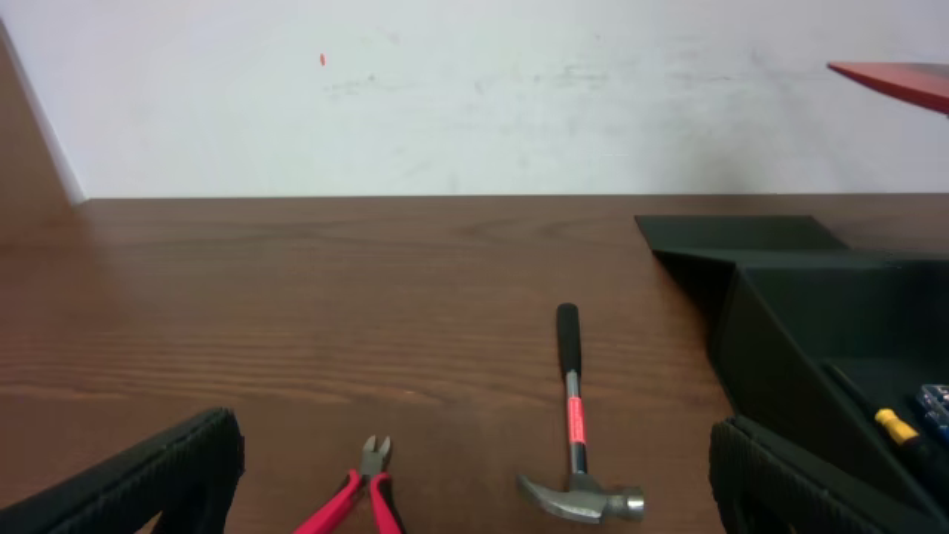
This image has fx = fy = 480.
**Question:** What's the sideways correction so the jaws line up with the screwdriver? Roughly is fine. Use a full sentence.
**Answer:** The lateral shift required before the jaws line up with the screwdriver is 24 centimeters to the right.

**Question:** Does the robot need to move its hand up or down, as its camera sees things, to point at the screwdriver? Use a full sentence.
**Answer:** For the jaws to point directly at the screwdriver, the camera frame direction is down.

**Question:** What's the depth of the screwdriver in this frame? Roughly is fine. Use a full sentence.
**Answer:** The screwdriver has a depth from the camera of 26 centimeters.

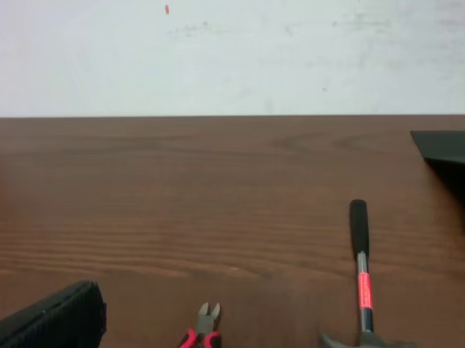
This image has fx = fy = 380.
**Question:** What's the sideways correction so the jaws line up with the pliers? Roughly is fine. Use a full sentence.
**Answer:** The lateral shift required before the jaws line up with the pliers is 6 centimeters to the left.

**Question:** Does the robot need to move its hand up or down, as its camera sees things, to point at the pliers? Use a full sentence.
**Answer:** For the jaws to point directly at the pliers, the camera frame direction is down.

**Question:** What's the depth of the pliers in this frame? Roughly is fine. Use a full sentence.
**Answer:** The pliers has a depth from the camera of 27 centimeters.

